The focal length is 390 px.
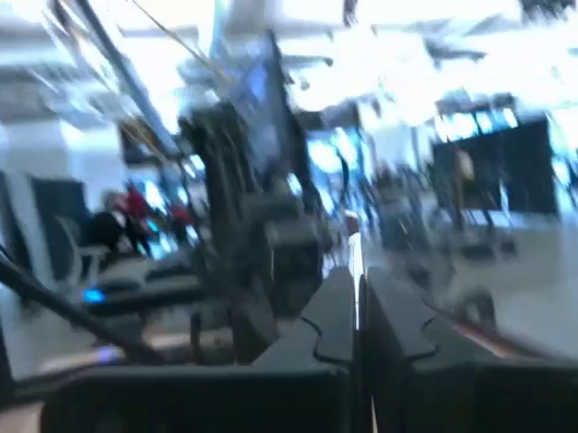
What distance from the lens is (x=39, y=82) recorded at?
441.4 cm

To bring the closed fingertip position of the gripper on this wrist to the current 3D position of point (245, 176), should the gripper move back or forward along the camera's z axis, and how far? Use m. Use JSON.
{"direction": "forward", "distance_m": 0.394}

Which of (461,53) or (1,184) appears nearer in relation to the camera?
(461,53)

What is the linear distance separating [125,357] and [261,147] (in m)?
0.692

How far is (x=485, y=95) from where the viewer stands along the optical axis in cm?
407.7

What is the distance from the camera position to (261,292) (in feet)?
1.155

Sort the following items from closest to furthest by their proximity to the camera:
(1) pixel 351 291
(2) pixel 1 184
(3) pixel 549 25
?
(1) pixel 351 291
(3) pixel 549 25
(2) pixel 1 184

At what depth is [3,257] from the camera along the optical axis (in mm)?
612

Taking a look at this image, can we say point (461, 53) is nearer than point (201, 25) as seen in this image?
No

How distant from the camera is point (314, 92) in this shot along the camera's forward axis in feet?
14.602

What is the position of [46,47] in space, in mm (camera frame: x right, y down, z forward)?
(-2277, -1595, 3824)

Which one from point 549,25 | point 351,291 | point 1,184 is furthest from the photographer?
point 1,184

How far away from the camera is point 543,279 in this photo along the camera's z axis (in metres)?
3.214

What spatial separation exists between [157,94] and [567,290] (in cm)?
404.6

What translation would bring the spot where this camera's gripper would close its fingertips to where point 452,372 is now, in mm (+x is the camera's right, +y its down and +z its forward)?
(3, 1, -58)

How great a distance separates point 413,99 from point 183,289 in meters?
4.061

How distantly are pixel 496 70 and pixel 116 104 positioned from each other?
162.68 inches

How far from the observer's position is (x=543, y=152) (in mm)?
3896

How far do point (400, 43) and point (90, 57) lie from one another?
3.187 m

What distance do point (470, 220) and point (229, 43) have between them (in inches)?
126.86

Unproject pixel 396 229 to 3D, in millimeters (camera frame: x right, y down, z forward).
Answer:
(1282, 150, 4542)

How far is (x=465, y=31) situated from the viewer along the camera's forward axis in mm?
4078

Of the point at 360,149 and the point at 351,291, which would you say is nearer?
the point at 351,291

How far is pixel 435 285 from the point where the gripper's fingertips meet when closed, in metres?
3.025

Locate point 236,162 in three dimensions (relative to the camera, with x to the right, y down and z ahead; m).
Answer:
(-0.065, -0.068, 0.501)

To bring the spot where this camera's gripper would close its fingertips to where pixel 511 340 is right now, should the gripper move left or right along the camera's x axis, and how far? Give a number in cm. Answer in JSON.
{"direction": "right", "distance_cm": 30.9}

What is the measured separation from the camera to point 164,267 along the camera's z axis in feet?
3.741
